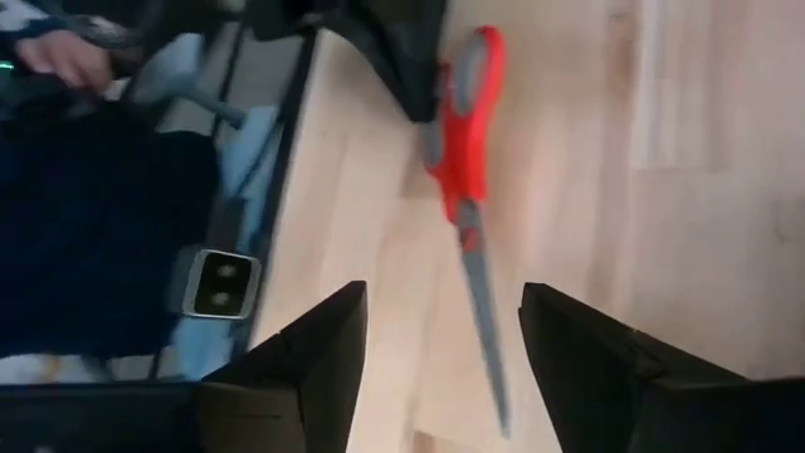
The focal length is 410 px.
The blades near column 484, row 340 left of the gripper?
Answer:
No
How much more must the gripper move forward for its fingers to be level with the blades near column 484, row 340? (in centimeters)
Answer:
Estimated 7.9 centimeters.
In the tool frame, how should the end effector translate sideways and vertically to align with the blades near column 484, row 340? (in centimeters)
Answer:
Go 2.7 centimeters to the right and 7.1 centimeters down.
